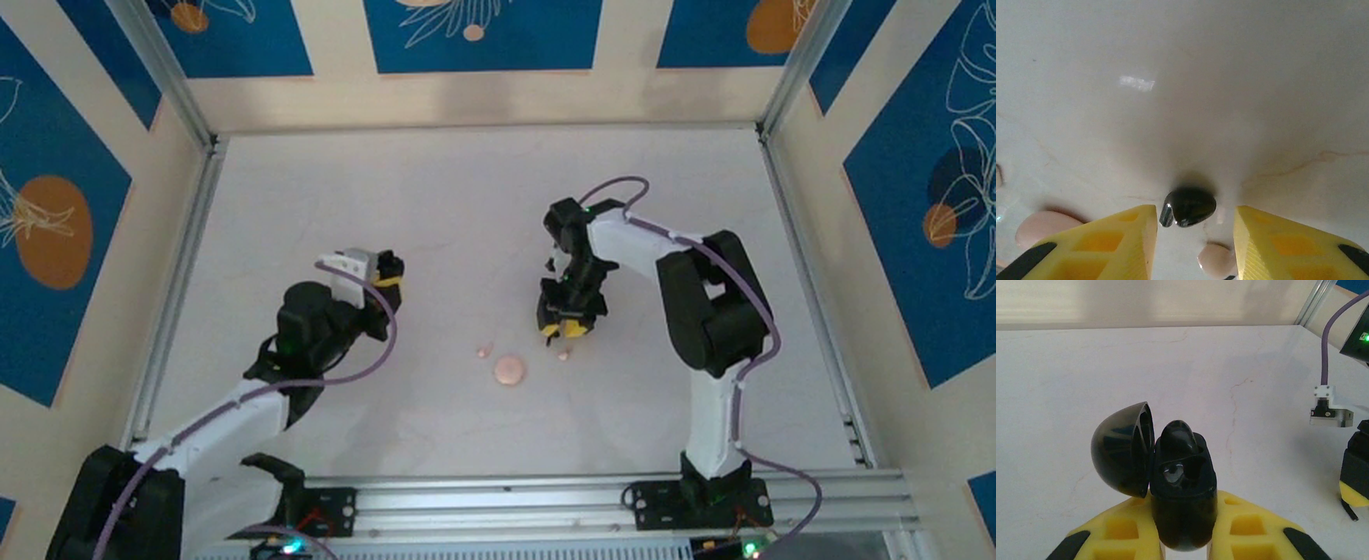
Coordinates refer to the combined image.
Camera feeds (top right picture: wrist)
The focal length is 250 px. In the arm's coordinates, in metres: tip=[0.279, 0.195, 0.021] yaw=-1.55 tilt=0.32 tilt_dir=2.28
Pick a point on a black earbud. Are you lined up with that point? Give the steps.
Black earbud: pixel (1188, 207)
Spot straight below the gripper: (1195, 216)
Error right in the picture ≈ -0.003 m
Error up in the picture ≈ 0.006 m
Picture right, in the arm's axes = (cos(yaw), sin(yaw)) = (cos(-1.55), sin(-1.55)) = (0.021, -1.000)
Picture up, in the arm's axes = (-sin(yaw), cos(yaw)) = (1.000, 0.021)
Move = error right × picture right + error up × picture up = -0.003 × (0.021, -1.000) + 0.006 × (1.000, 0.021) = (0.006, 0.003) m
Goal = tip + move = (0.279, 0.195) + (0.006, 0.003) = (0.285, 0.198) m
Length of the move = √(0.006² + 0.003²) = 0.007 m
Lined up (within 0.02 m)? 0.007 < 0.02, so yes
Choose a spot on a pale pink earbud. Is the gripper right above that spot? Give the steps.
Pale pink earbud: pixel (1218, 259)
Spot straight below the gripper: (1195, 216)
Error right in the picture ≈ 0.010 m
Error up in the picture ≈ -0.032 m
Picture right, in the arm's axes = (cos(yaw), sin(yaw)) = (cos(-1.55), sin(-1.55)) = (0.021, -1.000)
Picture up, in the arm's axes = (-sin(yaw), cos(yaw)) = (1.000, 0.021)
Move = error right × picture right + error up × picture up = 0.010 × (0.021, -1.000) + (-0.032) × (1.000, 0.021) = (-0.032, -0.011) m
Goal = tip + move = (0.279, 0.195) + (-0.032, -0.011) = (0.247, 0.184) m
Length of the move = √((-0.032)² + (-0.011)²) = 0.034 m
Lined up (within 0.02 m)? 0.034 ≥ 0.02, so no
